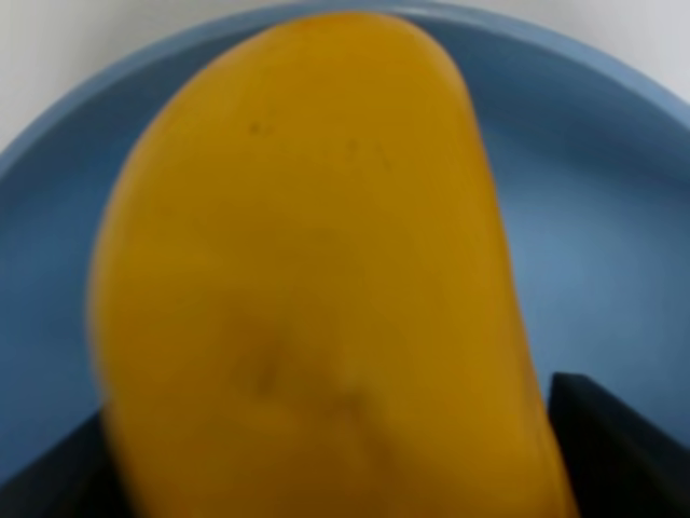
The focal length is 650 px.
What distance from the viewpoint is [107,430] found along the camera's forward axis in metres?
0.095

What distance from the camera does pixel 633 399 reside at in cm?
17.3

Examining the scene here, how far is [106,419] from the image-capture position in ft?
0.321

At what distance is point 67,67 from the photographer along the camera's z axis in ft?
0.672

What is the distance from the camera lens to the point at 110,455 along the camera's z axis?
9.2 centimetres

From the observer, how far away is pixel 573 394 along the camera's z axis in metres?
0.108

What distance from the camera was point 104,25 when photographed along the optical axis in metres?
0.203
